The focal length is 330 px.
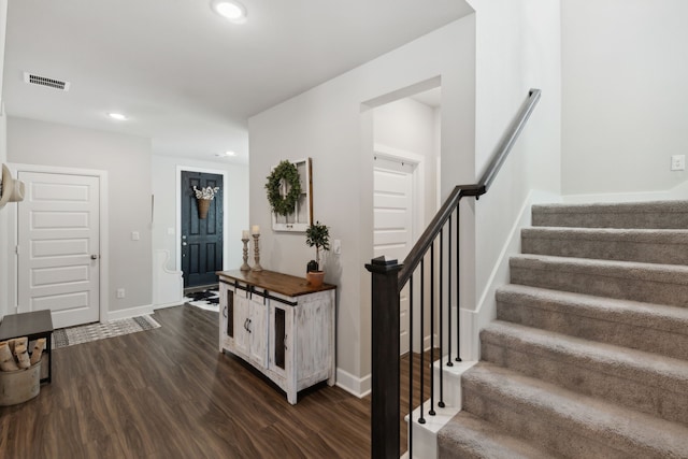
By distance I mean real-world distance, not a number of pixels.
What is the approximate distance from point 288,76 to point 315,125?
464mm

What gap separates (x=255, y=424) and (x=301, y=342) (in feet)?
2.05

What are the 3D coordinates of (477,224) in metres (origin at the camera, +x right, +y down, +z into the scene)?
(0.78, -0.03, 1.93)

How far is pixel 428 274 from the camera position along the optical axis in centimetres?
371

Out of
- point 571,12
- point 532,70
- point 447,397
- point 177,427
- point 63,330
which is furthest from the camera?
point 63,330

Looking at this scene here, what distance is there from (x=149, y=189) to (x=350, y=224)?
3.75 m

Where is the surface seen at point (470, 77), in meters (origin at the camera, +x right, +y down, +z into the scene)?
(0.75, -0.91, 1.98)

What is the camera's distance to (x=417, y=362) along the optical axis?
315 centimetres

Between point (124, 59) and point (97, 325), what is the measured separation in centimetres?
359

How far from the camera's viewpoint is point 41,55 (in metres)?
2.52

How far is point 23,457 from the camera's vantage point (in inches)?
78.1

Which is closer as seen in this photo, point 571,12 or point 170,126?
point 571,12

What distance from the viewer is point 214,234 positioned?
22.8ft

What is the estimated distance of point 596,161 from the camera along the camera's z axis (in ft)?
10.8

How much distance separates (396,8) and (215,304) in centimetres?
502

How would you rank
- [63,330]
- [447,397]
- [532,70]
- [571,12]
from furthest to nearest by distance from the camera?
[63,330] → [571,12] → [532,70] → [447,397]

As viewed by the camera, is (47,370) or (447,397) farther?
(47,370)

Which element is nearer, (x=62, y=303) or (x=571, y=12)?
(x=571, y=12)

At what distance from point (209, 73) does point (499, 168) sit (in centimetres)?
244

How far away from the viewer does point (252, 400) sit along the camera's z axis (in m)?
2.60

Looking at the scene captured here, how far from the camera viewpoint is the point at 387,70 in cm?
247

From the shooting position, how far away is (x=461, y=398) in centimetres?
171

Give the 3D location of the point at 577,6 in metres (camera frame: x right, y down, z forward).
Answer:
(2.41, -2.29, 3.40)
